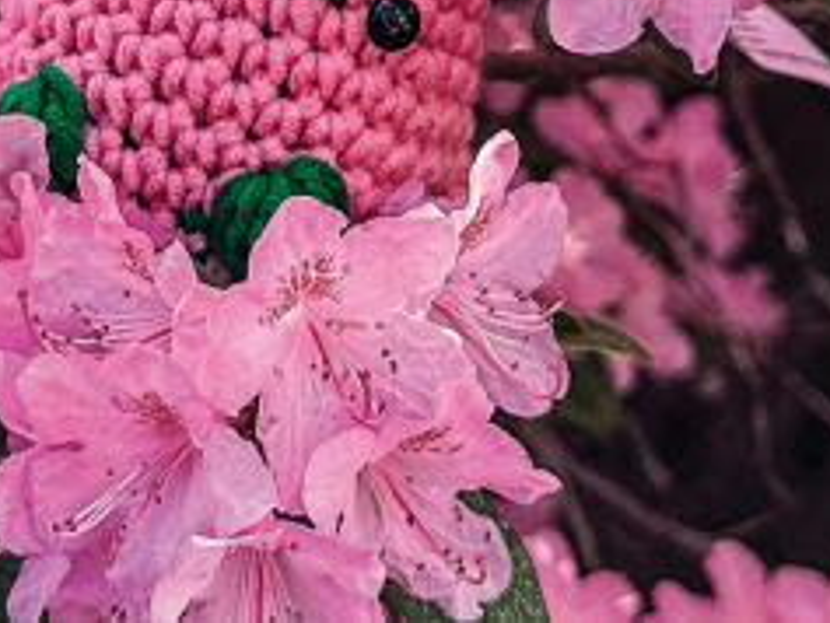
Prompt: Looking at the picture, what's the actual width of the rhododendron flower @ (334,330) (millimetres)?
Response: 47 millimetres

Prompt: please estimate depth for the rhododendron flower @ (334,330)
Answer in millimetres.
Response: 389 millimetres

